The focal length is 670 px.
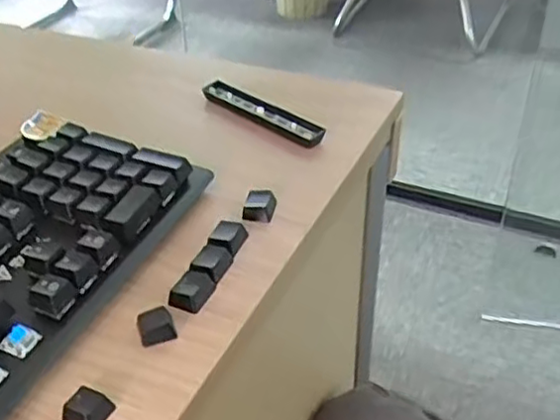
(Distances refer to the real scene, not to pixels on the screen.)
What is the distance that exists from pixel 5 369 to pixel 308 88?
0.330 m

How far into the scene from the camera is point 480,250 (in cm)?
154.2

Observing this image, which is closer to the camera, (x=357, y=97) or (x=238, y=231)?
(x=238, y=231)

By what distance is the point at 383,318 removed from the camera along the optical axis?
1458mm

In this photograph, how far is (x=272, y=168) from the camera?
451 mm

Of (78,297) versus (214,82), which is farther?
(214,82)

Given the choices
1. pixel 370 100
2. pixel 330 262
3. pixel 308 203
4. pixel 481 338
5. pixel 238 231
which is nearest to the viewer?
pixel 238 231

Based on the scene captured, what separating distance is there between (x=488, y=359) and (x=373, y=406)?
81.2 cm

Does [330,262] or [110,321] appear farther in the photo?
[330,262]

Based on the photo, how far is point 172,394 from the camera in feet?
1.008

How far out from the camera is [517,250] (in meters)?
1.534

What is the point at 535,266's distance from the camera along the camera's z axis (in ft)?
4.891

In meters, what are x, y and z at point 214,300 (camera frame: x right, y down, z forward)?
(-0.035, 0.048, 0.355)

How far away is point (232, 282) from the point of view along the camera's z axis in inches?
14.42

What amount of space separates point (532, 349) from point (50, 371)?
118.3 centimetres

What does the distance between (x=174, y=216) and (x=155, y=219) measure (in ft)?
0.048

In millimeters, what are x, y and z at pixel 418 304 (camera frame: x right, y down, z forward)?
(282, 193, 1383)

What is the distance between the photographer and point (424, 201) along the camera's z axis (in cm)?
164.1

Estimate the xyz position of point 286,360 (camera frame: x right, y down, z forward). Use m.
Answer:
(0.006, 0.143, 0.639)

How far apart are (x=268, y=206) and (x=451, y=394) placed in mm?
958

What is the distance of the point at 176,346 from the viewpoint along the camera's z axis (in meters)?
0.330

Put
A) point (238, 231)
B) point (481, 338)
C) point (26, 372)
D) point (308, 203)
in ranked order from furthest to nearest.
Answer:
point (481, 338)
point (308, 203)
point (238, 231)
point (26, 372)

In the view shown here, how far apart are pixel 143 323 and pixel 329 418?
285 mm
